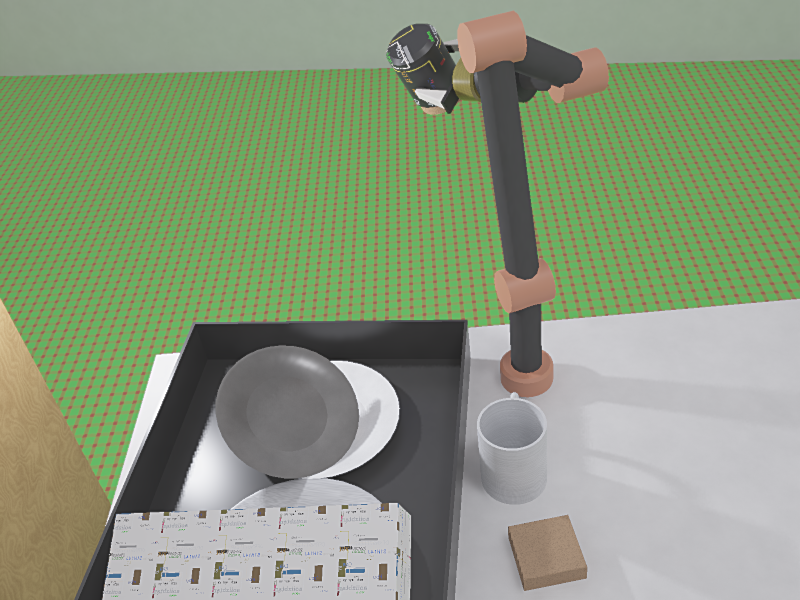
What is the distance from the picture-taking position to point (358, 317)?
244.6 cm

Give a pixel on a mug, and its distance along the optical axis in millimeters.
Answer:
(518, 465), 997 millimeters

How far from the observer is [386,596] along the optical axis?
799mm

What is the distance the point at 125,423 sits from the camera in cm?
223.0

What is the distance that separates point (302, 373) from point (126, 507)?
10.96 inches

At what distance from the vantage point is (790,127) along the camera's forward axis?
2.949 meters

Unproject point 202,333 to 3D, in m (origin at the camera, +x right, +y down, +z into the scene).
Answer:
(-0.289, 0.049, 1.265)

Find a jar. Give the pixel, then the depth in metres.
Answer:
(421, 62), 1.159 metres

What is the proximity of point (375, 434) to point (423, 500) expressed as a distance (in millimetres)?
118

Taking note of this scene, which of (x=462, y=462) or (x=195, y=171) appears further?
(x=195, y=171)

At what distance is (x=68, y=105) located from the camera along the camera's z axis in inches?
146.29

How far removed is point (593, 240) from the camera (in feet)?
8.512

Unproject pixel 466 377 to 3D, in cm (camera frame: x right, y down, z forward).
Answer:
(9.0, 10.4, 116.3)

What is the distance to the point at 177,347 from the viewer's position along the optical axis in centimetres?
243.4

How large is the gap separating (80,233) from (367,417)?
2090mm

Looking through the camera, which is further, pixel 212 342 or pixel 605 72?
pixel 212 342

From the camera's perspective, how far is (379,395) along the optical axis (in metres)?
1.184

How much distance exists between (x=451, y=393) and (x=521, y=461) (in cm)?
21.8

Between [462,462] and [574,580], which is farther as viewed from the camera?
[462,462]
